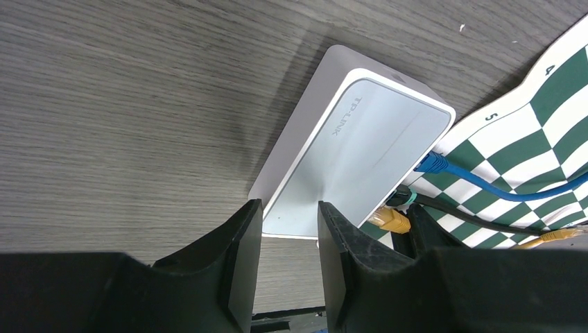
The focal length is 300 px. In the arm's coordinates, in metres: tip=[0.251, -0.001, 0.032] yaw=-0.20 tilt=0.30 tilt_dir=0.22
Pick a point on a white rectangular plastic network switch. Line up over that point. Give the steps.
White rectangular plastic network switch: at (360, 138)
Where the gripper would land: (286, 200)
Gap right in the image ~ 0.035 m
Gap up in the image ~ 0.034 m
Image right, in the arm's axes = (cos(yaw), sin(yaw)) = (cos(-0.20), sin(-0.20)) = (0.980, -0.199)
Image up, in the arm's axes = (-sin(yaw), cos(yaw)) = (0.199, 0.980)
Move = gap right * image right + gap up * image up = 0.035 * (0.980, -0.199) + 0.034 * (0.199, 0.980) = (0.041, 0.026) m
Target = tip + move = (0.251, -0.001) + (0.041, 0.026) = (0.292, 0.025) m
Length of the move = sqrt(0.041**2 + 0.026**2) = 0.049 m
Already lined up (within 0.02 m)? 0.049 >= 0.02, so no
